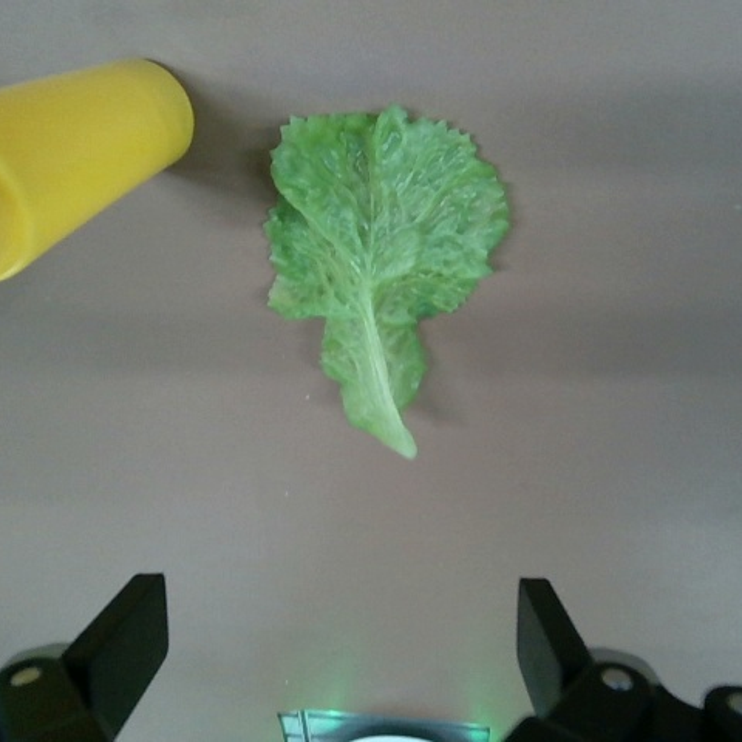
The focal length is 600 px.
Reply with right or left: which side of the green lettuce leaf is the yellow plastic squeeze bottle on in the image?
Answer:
left
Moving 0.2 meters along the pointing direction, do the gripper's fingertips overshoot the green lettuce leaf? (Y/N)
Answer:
Y
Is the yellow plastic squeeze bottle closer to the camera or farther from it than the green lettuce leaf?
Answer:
closer
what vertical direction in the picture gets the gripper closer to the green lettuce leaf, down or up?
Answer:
up
